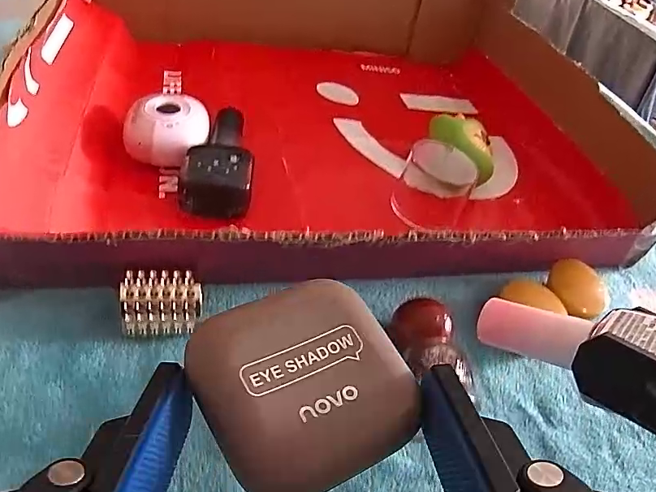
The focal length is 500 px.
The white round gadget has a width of 45 mm.
